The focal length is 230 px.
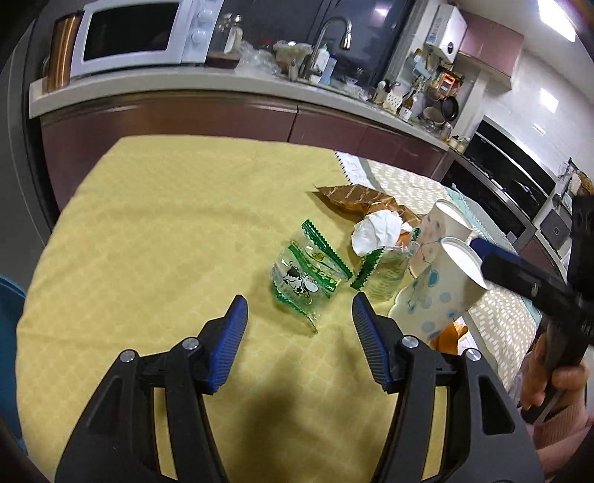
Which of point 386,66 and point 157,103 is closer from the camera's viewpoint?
point 157,103

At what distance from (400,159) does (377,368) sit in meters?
1.252

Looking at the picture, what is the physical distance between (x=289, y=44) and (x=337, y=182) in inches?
38.01

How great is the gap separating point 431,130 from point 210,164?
7.018ft

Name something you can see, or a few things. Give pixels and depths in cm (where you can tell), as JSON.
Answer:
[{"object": "yellow-clothed table", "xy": [156, 238], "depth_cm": 15.2}, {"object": "clear green wrapper", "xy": [303, 275]}]

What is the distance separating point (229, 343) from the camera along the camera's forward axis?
86 millimetres

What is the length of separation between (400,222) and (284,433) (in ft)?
0.675

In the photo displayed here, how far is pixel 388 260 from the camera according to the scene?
0.542 feet

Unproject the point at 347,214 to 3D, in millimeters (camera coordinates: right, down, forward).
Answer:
(57, -31, 261)

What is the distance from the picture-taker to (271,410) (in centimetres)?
9.7

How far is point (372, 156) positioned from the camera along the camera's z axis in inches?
37.38

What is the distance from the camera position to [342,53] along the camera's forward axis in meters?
1.165

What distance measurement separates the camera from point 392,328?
0.086m

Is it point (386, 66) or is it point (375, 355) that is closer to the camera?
point (375, 355)

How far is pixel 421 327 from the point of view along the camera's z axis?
14.0cm

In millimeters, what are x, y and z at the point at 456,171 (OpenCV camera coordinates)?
(1228, -540, 1419)

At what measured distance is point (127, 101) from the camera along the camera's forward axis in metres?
0.325

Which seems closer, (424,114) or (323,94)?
(323,94)
